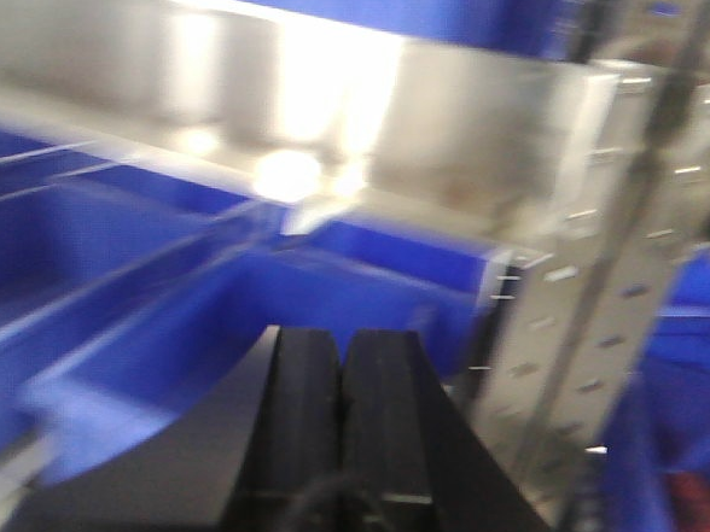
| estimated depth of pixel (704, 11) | 14.3 inches. |
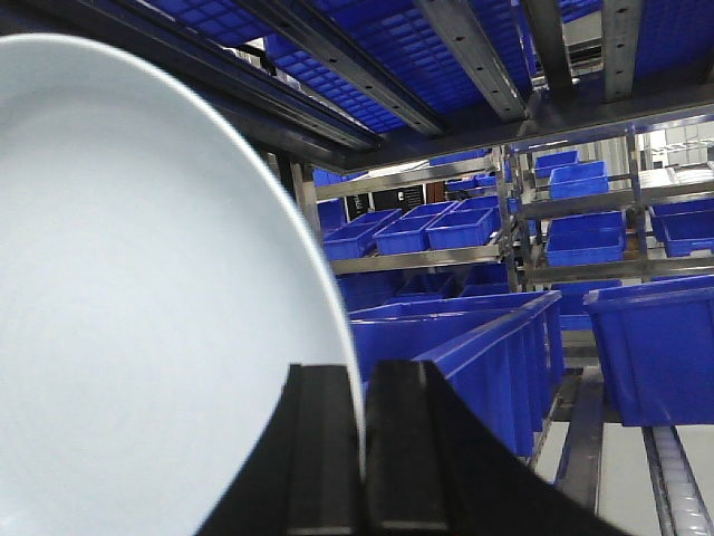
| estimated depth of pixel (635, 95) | 36.0 inches. |
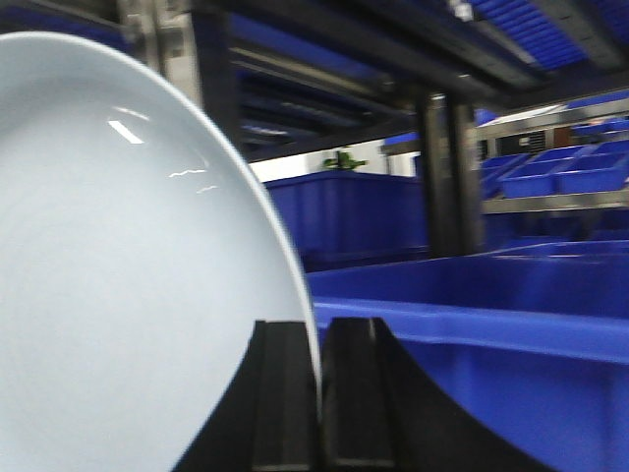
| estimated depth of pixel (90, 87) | 6.4 inches. |
